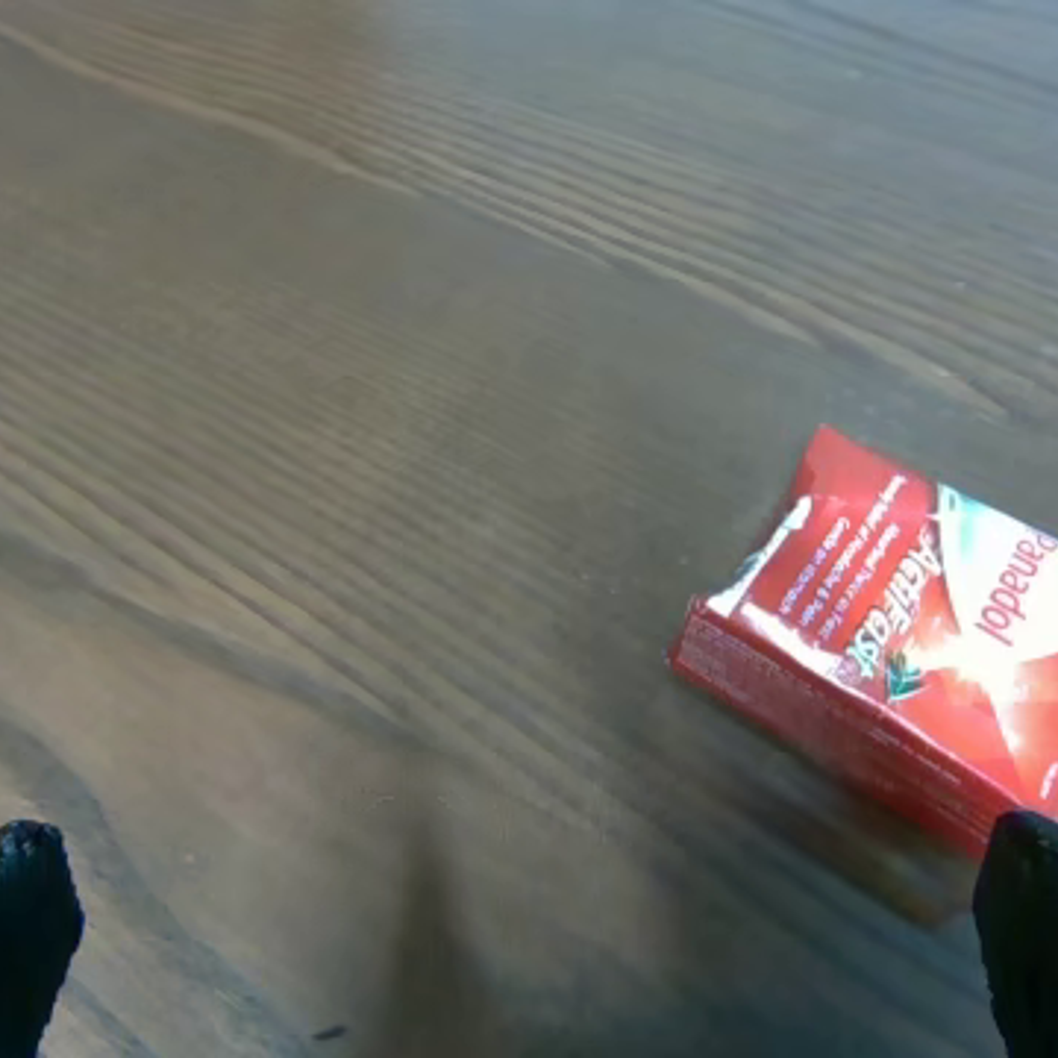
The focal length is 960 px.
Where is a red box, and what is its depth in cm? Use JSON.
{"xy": [912, 636], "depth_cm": 20.3}
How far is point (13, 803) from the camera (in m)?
0.215
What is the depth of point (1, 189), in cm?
36.0
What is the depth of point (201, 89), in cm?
40.6
